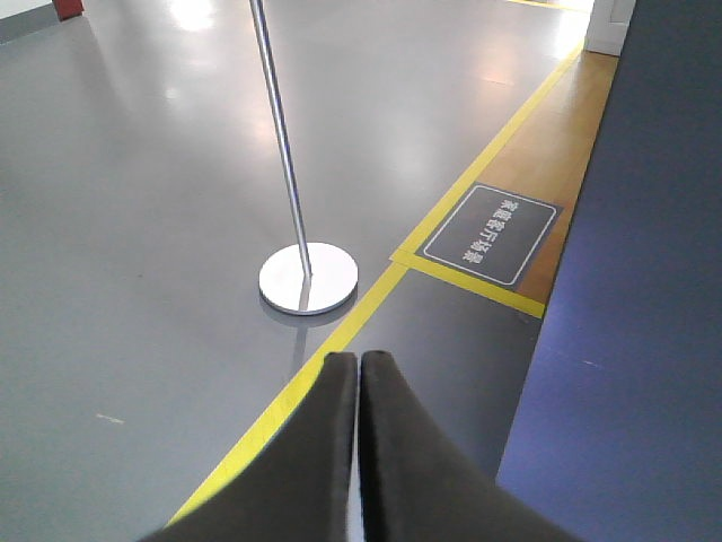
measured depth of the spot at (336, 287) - 1.52 m
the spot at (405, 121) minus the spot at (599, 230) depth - 1.77 m
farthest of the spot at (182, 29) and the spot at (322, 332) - the spot at (182, 29)
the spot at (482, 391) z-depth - 1.29 m
